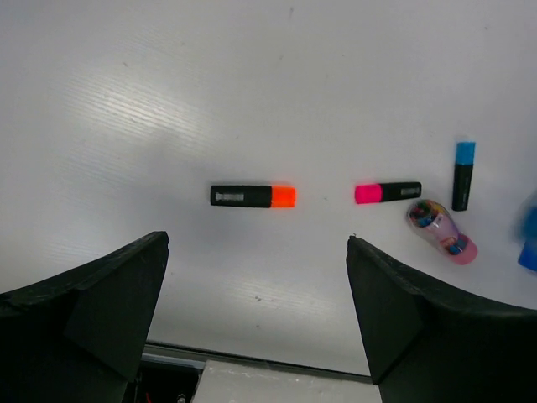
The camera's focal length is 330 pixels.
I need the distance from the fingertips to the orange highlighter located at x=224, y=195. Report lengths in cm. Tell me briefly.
About 24.2 centimeters from the orange highlighter located at x=224, y=195.
